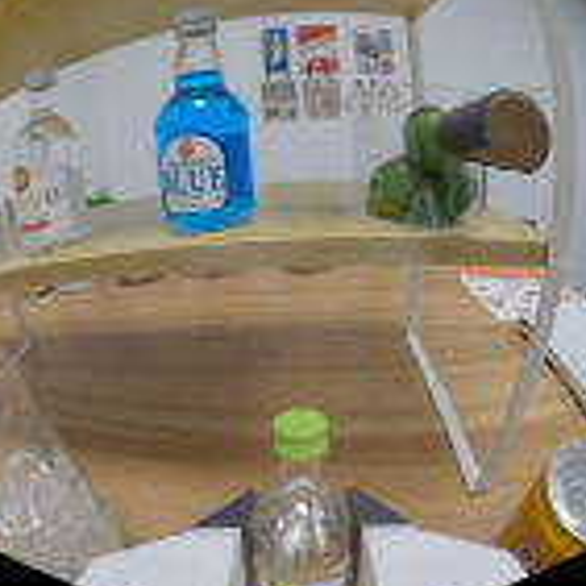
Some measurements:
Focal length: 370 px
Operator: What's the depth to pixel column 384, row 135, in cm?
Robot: 12.3 cm
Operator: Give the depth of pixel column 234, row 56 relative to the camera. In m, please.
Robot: 1.605 m
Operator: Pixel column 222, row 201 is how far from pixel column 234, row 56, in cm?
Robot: 193.6 cm
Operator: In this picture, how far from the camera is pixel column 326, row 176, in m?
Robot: 1.845 m
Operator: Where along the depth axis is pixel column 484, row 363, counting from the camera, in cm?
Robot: 31.0 cm
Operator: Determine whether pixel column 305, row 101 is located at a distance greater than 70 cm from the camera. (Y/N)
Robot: Y
